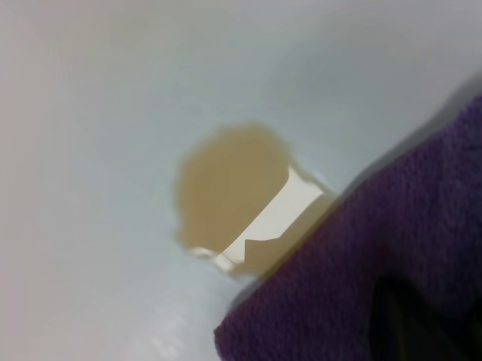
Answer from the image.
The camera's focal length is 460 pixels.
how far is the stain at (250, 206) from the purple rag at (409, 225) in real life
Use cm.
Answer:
5 cm.
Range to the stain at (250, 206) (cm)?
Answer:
15 cm.
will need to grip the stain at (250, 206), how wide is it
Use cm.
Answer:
5 cm.
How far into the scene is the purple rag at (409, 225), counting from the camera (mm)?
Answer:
124 mm.
